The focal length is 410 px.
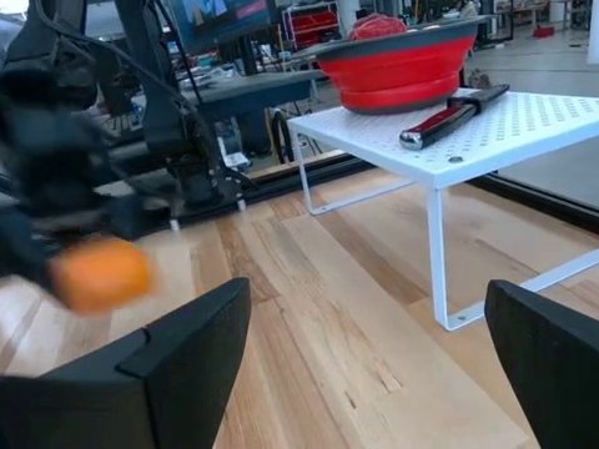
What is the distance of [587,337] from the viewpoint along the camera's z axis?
0.222 ft

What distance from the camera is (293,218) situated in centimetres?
58.6

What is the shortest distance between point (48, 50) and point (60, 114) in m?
0.122

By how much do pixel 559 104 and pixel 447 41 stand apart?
0.402ft

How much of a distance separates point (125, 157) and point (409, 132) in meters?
0.797

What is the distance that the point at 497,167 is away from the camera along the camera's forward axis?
27.1cm

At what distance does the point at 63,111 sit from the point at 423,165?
27.2 centimetres

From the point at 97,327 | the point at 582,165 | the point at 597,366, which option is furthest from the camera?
the point at 582,165

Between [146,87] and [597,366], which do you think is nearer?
[597,366]

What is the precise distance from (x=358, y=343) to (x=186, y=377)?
10.69 inches

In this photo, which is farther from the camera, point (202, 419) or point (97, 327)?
point (97, 327)

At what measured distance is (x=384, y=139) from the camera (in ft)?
1.167

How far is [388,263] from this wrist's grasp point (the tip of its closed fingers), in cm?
32.7

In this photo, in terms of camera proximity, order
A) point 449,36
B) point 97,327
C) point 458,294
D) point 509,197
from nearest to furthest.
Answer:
1. point 458,294
2. point 449,36
3. point 97,327
4. point 509,197

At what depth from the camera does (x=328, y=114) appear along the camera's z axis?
51.3cm

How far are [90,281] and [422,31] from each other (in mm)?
350

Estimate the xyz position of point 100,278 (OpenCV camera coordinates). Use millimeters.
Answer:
(-120, 33, 255)

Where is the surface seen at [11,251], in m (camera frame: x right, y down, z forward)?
(-0.199, 0.019, 0.295)

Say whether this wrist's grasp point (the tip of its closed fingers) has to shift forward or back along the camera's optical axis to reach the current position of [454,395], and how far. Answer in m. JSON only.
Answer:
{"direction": "forward", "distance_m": 0.152}

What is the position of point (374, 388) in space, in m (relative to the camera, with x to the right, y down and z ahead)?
(0.054, 0.116, 0.282)

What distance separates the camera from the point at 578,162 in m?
2.630

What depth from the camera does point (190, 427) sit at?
0.244 ft

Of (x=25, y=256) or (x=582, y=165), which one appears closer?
(x=25, y=256)

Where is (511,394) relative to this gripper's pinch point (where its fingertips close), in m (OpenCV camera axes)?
(0.118, 0.092, 0.143)

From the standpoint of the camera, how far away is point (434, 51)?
1.293 feet

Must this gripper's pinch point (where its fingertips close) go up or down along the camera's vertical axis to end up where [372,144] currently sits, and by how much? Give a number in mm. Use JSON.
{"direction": "up", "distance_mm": 89}

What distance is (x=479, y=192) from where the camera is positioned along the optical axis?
53.7 cm
